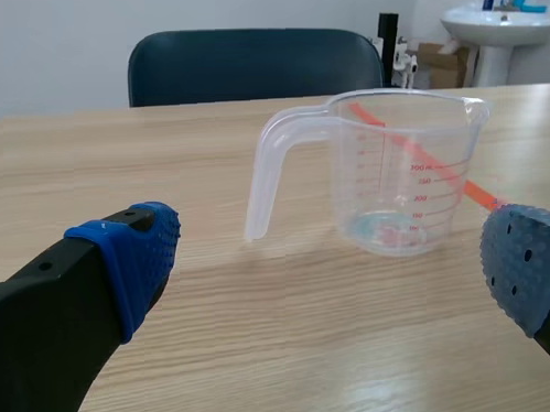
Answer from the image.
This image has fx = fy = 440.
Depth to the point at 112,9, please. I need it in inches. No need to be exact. 73
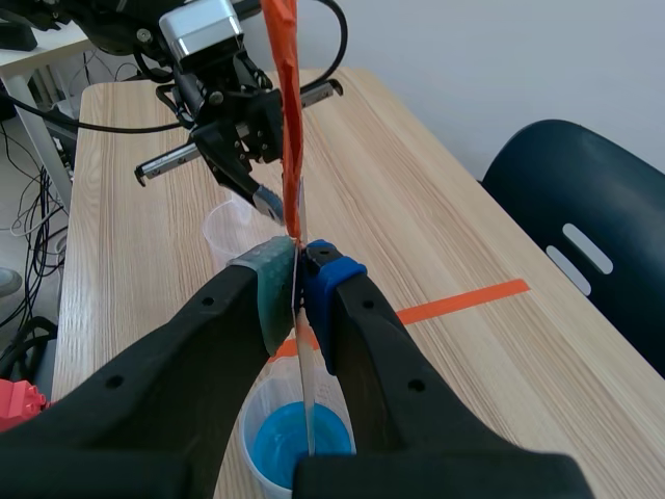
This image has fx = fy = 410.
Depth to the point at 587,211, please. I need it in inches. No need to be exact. 26
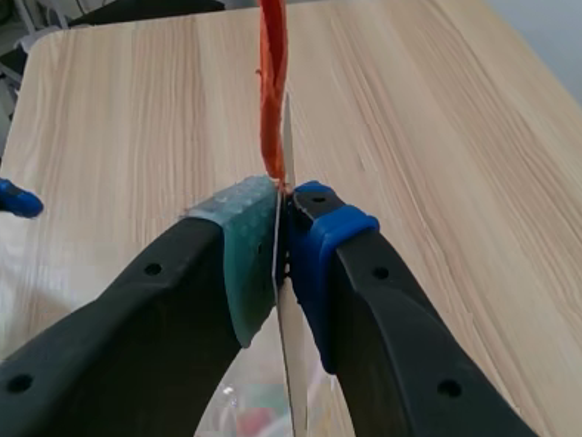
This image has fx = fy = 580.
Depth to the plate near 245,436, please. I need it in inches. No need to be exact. 15
